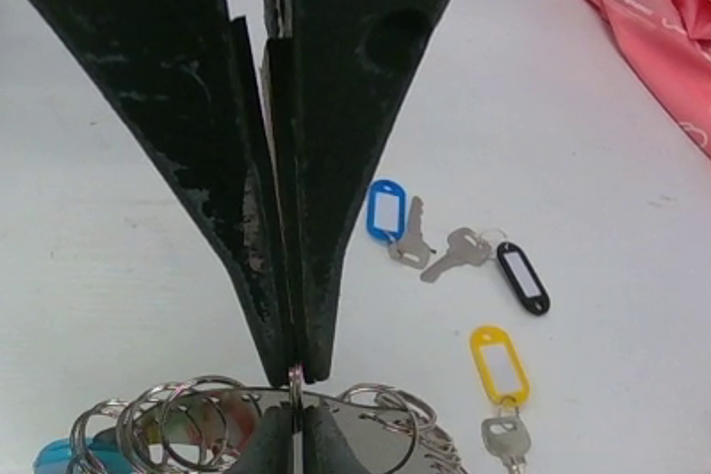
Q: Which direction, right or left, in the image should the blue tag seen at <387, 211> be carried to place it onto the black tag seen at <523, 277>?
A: Right
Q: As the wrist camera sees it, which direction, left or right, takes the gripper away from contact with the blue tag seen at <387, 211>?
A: Left
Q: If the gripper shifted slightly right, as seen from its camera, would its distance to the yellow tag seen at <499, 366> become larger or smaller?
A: Smaller
